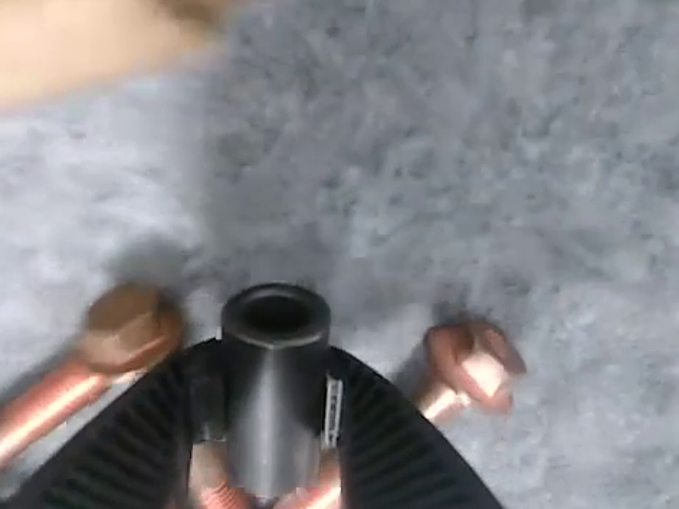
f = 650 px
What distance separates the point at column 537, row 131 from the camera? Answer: 11 centimeters
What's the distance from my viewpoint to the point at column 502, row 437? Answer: 15 centimeters
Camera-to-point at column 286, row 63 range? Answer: 10 centimeters
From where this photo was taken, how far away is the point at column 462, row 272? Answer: 12 centimeters
